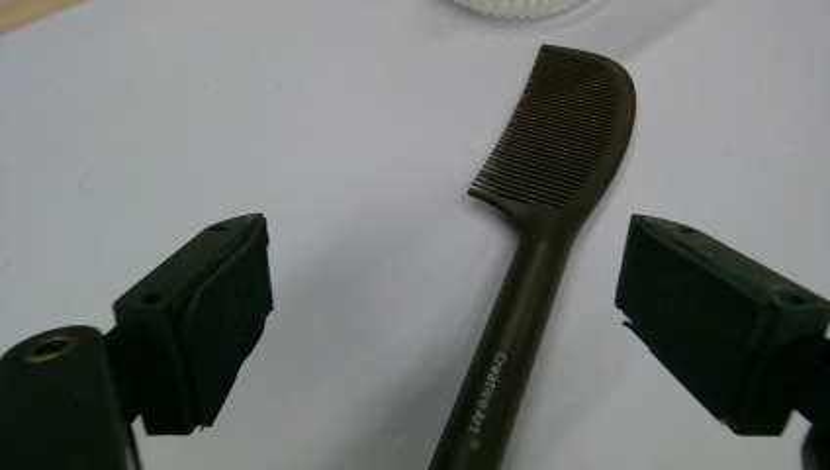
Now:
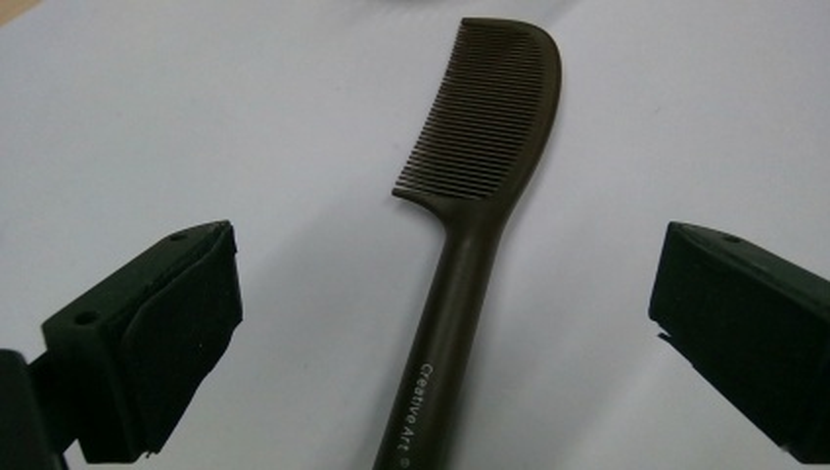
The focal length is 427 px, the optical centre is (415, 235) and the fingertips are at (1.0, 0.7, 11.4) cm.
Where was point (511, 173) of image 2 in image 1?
[585, 188]
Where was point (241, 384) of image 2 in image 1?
[299, 359]
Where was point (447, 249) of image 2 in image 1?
[520, 250]
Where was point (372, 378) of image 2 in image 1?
[437, 364]
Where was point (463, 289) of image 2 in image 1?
[536, 288]
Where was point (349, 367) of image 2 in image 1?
[413, 350]
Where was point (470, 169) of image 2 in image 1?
[545, 180]
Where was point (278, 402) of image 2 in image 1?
[337, 378]
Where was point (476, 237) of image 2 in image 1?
[551, 242]
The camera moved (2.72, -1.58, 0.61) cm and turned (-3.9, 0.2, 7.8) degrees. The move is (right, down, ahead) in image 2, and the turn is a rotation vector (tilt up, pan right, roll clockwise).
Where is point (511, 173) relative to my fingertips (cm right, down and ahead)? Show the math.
Same point in image 1: (585, 188)
Lens distortion: small
Corrected for the turn = (585, 188) rotated by (3.9, -0.2, -7.8) degrees = (575, 136)
Disparity in x = 575 − 511 = 64 px
Pixels from centre = 575 − 415 = 160 px
Depth = (focal length × move right − pixels from centre × move ahead) / disparity = (427 × 2.72 − 160 × 0.61) / 64 = (1161.44 − 97.6) / 64 = 1063.84 / 64 = 16.6 cm
Right of the camera = (x − centre x) × depth / focal length = (511 − 415) × 16.6 / 427 = 3.7 cm
Down from the camera = (y − centre y) × depth / focal length = (173 − 235) × 16.6 / 427 = -2.4 cm
Offset = (right, down, depth) − fingertips = (3.7, -2.4, 16.6) − (1.0, 0.7, 11.4) = (2.7, -3.1, 5.2) cm
Between the fingers? no
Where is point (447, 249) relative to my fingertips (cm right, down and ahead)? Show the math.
Same point in image 1: (520, 250)
Lens distortion: small
Corrected for the turn = (520, 250) rotated by (3.9, -0.2, -7.8) degrees = (518, 207)
Disparity in x = 518 − 447 = 71 px
Pixels from centre = 518 − 415 = 103 px
Depth = (focal length × move right − pixels from centre × move ahead) / disparity = (427 × 2.72 − 103 × 0.61) / 71 = (1161.44 − 62.83) / 71 = 1098.61 / 71 = 15.5 cm
Right of the camera = (x − centre x) × depth / focal length = (447 − 415) × 15.5 / 427 = 1.2 cm
Down from the camera = (y − centre y) × depth / focal length = (249 − 235) × 15.5 / 427 = 0.5 cm
Offset = (right, down, depth) − fingertips = (1.2, 0.5, 15.5) − (1.0, 0.7, 11.4) = (0.2, -0.2, 4.1) cm
Between the fingers? no
